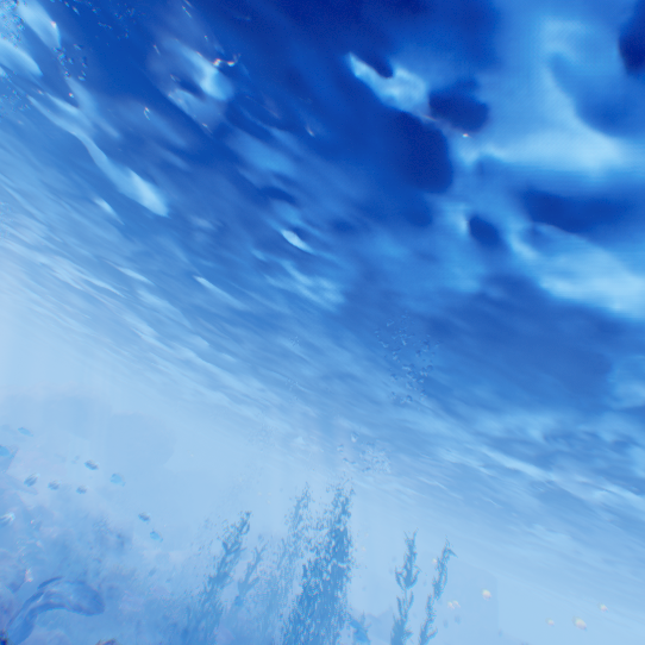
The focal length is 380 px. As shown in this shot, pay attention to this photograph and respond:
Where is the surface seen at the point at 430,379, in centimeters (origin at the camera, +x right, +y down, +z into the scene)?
(408, 212, 1484)

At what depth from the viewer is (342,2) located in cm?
558

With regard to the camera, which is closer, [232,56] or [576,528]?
[232,56]

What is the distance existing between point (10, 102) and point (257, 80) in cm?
890

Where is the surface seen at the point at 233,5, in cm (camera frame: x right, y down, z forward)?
(-151, -538, 615)

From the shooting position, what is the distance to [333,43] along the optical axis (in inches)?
240

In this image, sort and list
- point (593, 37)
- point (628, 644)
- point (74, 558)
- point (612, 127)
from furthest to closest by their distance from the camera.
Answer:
point (628, 644) > point (74, 558) > point (612, 127) > point (593, 37)

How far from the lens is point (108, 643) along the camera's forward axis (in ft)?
20.5

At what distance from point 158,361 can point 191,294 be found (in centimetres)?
1700

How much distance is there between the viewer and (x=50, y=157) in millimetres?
12211

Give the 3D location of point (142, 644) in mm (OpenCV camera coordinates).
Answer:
(-7164, 12698, 15408)

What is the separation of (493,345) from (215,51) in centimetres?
1019

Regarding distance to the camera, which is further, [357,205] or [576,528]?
[576,528]

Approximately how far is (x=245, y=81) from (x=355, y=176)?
289 centimetres

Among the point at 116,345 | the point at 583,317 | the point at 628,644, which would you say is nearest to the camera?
the point at 583,317

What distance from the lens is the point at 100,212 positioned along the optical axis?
14035mm

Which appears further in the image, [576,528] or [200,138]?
[576,528]

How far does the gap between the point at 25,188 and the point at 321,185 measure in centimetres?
1376

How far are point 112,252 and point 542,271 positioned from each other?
16688 mm

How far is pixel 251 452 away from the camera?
58.6m

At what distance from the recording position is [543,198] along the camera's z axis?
704 cm

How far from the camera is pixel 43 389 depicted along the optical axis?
119ft

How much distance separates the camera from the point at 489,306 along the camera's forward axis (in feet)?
33.0
